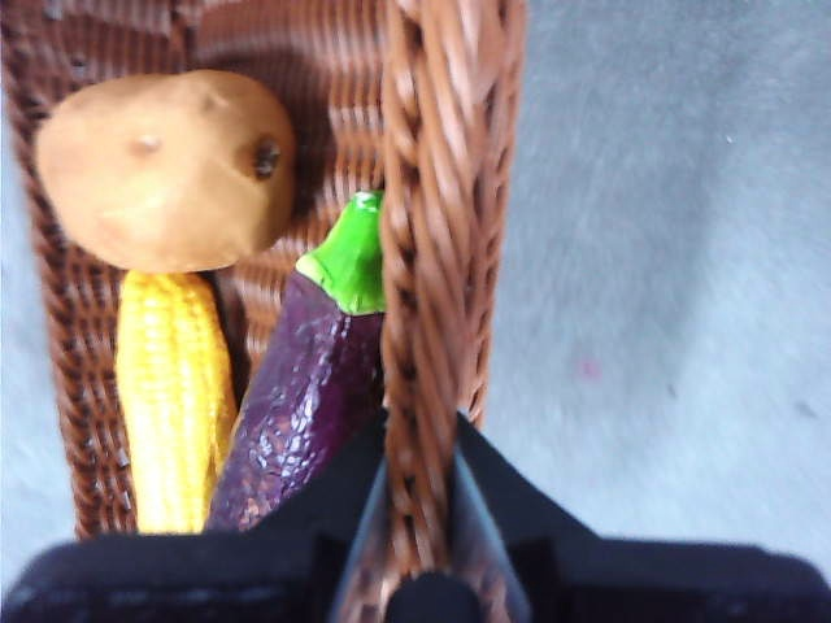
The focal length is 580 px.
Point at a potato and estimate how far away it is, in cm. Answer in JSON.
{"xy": [165, 171], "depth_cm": 15.9}
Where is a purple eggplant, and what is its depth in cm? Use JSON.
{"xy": [316, 390], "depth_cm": 14.4}
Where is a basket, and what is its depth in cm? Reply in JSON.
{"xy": [399, 91], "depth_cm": 9.9}
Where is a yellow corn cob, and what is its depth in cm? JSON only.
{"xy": [172, 353], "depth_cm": 20.7}
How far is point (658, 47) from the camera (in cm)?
26.0
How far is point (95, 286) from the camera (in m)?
0.24
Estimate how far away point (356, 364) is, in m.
0.14
